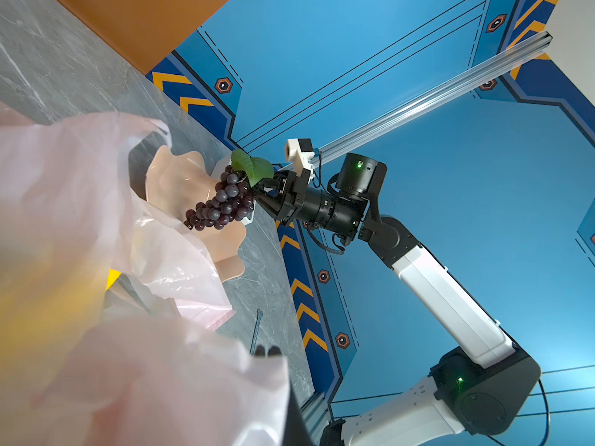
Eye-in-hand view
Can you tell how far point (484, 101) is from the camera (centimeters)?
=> 82.8 centimeters.
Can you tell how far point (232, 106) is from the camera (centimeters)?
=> 68.9 centimeters.
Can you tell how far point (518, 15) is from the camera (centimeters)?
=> 70.7 centimeters.
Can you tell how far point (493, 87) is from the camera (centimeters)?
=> 82.7 centimeters.
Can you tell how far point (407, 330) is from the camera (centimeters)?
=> 76.4 centimeters.
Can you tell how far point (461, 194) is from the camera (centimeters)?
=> 80.0 centimeters.
